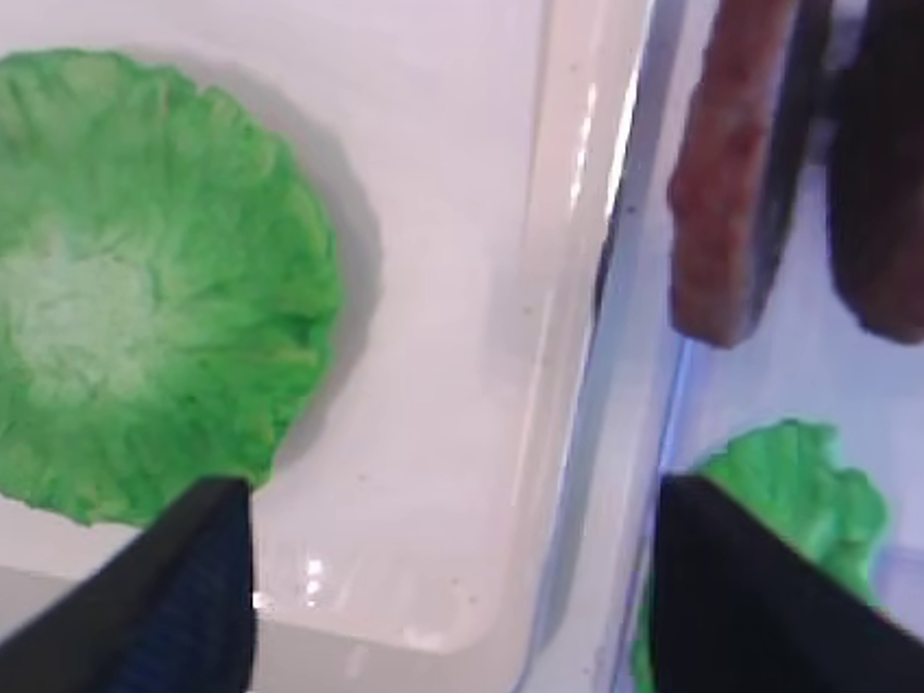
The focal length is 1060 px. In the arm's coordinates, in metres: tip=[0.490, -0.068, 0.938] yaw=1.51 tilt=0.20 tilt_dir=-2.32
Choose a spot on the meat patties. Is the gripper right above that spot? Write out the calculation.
Meat patties: pixel (874, 90)
Where the gripper would land: (543, 281)
Error right in the image: about 0.066 m
Error up in the image: about 0.049 m
Image right, in the arm's axes = (cos(yaw), sin(yaw)) = (cos(1.51), sin(1.51)) = (0.061, 0.998)
Image up, in the arm's axes = (-sin(yaw), cos(yaw)) = (-0.998, 0.061)
Move = error right * image right + error up * image up = 0.066 * (0.061, 0.998) + 0.049 * (-0.998, 0.061) = (-0.045, 0.069) m
New position = tip + move = (0.490, -0.068) + (-0.045, 0.069) = (0.445, 0.001) m
Distance to move = sqrt((-0.045)^2 + 0.069^2) = 0.082 m
Lined up (within 0.02 m)? 0.082 >= 0.02, so no
